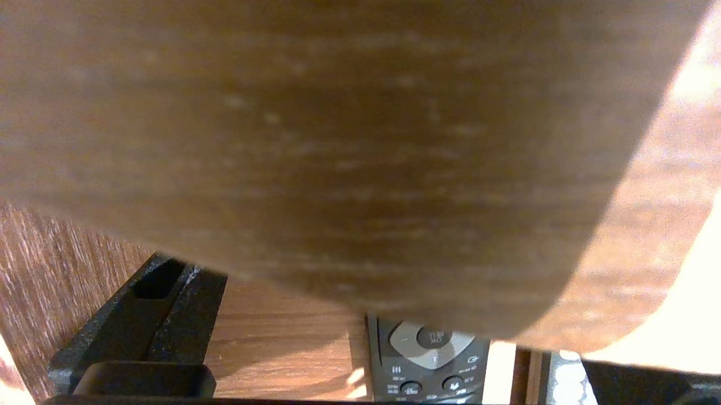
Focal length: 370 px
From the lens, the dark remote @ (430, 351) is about 13.6 centimetres away.
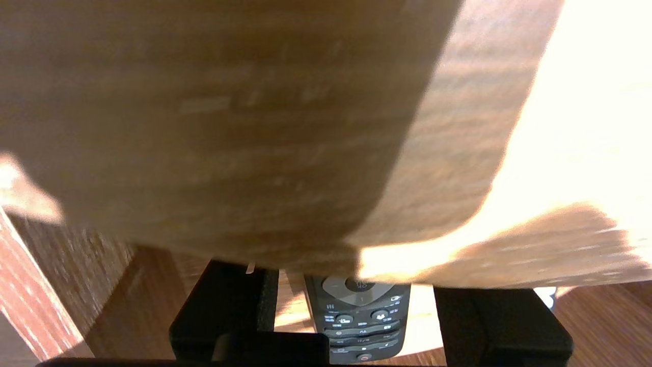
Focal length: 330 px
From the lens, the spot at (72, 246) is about 8.6 centimetres away.
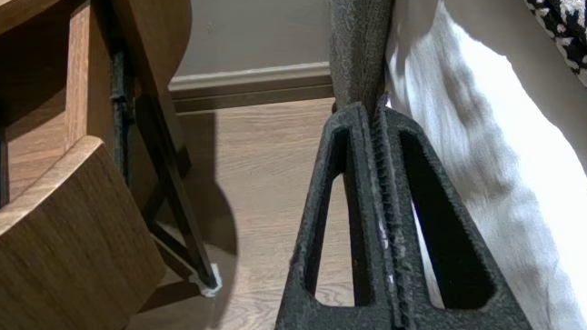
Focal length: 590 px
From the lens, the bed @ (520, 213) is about 30.8 centimetres away.
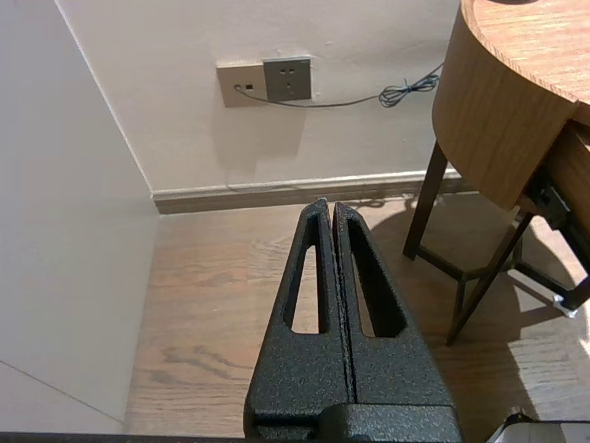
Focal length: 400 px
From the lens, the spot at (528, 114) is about 38.5 centimetres away.
